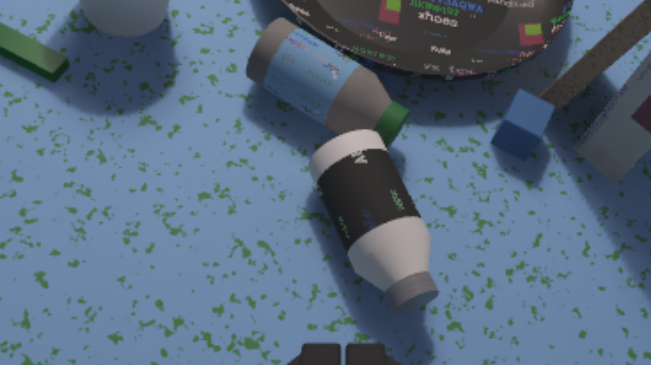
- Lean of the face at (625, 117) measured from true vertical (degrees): 0°
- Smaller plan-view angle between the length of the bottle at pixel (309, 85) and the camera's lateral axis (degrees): 32°
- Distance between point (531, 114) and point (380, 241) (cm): 17 centimeters
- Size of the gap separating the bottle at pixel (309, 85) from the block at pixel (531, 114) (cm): 7 centimeters
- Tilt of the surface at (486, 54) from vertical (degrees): 72°
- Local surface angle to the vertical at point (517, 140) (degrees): 0°
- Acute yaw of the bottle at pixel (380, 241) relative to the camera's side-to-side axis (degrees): 67°
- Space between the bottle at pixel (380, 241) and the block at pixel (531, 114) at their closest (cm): 9 centimeters
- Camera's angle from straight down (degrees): 33°
